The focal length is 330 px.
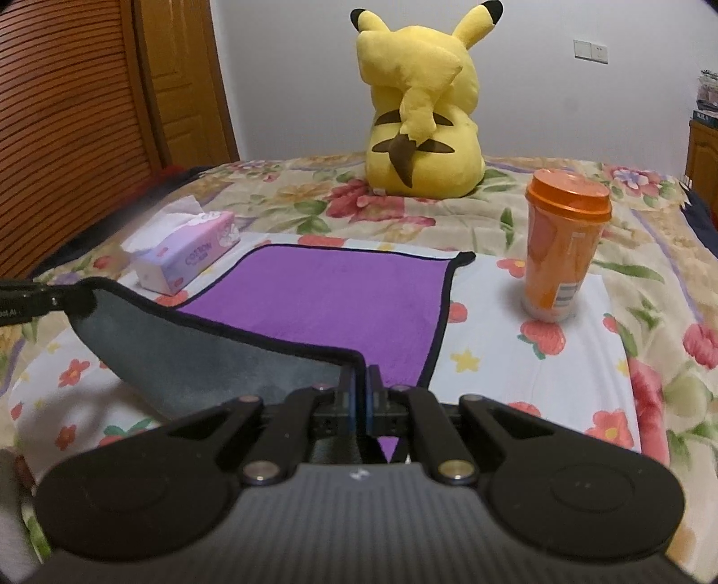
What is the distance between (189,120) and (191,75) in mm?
273

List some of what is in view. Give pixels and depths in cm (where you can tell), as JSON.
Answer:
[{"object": "towel", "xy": [340, 292], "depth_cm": 35.8}, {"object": "wooden door", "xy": [67, 112]}]

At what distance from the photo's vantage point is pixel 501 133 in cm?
132.2

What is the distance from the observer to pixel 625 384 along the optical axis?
212mm

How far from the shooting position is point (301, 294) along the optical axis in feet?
1.187

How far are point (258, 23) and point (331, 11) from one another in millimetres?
441

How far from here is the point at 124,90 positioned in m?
0.641

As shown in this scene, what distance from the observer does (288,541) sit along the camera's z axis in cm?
3.8

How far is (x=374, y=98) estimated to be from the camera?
1.932 ft

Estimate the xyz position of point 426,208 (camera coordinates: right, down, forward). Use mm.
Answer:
(116, -151, 565)

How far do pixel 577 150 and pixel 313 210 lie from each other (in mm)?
1353

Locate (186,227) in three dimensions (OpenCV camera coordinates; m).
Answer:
(-0.255, -0.096, 0.430)

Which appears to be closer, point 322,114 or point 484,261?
point 484,261

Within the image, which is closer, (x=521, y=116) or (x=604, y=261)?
(x=604, y=261)

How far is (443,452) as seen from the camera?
0.200 ft

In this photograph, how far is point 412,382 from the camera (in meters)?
0.252

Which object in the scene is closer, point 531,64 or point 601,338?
point 601,338

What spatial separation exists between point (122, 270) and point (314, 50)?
146.3 centimetres
